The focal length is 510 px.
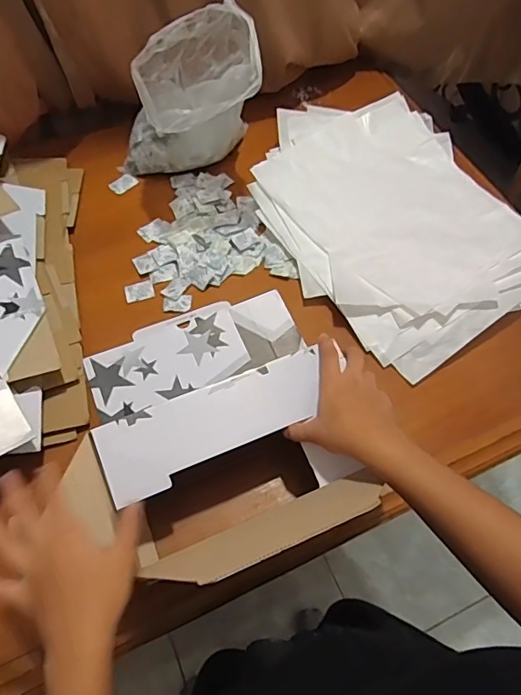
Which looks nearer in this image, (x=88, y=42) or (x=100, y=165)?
(x=88, y=42)

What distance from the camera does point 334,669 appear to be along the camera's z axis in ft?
1.372

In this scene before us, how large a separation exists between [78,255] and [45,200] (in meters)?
0.114

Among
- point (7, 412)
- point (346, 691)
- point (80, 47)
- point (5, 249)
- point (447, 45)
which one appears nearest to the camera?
point (346, 691)

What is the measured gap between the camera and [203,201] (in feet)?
2.585

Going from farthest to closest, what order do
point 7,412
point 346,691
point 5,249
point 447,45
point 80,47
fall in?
point 447,45
point 80,47
point 5,249
point 7,412
point 346,691

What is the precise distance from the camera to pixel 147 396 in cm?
64.3

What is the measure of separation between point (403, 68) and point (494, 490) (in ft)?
3.481

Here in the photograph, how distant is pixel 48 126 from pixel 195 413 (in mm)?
662

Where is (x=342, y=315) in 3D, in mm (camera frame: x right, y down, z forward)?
(112, -43, 689)

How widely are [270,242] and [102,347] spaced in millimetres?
289

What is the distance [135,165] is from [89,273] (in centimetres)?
21.6

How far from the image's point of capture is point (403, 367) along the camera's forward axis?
661 mm

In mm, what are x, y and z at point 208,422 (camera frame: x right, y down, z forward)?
(-54, 78, 534)

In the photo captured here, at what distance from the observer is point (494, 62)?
40.92 inches

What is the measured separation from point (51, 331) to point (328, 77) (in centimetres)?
76.0

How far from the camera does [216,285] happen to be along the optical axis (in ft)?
2.378

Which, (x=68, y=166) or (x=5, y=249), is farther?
(x=68, y=166)

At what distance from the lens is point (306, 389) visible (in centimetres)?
54.1

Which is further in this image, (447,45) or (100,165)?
(447,45)

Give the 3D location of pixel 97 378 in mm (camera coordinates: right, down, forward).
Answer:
(-210, 40, 653)

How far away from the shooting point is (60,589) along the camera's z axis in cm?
36.8

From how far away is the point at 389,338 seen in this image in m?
0.670
